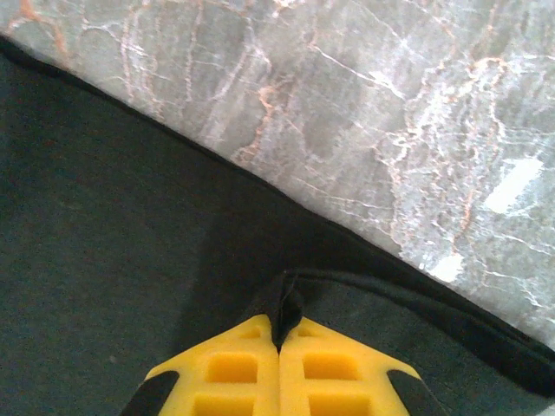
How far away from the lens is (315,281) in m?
0.128

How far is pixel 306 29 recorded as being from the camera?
10.5cm

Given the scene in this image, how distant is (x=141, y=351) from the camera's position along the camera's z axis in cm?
14.5

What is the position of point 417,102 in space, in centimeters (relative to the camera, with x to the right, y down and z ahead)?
(4.4, -3.3, 10.9)

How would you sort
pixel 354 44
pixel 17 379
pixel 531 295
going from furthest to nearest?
pixel 17 379, pixel 531 295, pixel 354 44

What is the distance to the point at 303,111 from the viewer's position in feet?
0.369

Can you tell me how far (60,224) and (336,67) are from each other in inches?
4.66

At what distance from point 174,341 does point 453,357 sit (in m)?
0.112

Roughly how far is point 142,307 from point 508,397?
15.0cm

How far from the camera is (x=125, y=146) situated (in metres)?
0.121

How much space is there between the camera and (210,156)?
0.120m

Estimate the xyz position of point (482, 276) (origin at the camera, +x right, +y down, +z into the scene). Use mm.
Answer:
(75, 27, 126)

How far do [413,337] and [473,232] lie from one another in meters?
0.046

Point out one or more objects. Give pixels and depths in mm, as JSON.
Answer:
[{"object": "gray table", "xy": [390, 104], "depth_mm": 110}, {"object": "black t-shirt", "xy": [104, 225], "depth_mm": 130}]

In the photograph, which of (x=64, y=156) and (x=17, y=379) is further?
(x=17, y=379)

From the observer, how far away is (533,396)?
130mm

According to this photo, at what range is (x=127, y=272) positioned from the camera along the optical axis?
0.135 meters

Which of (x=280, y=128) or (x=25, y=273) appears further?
(x=25, y=273)
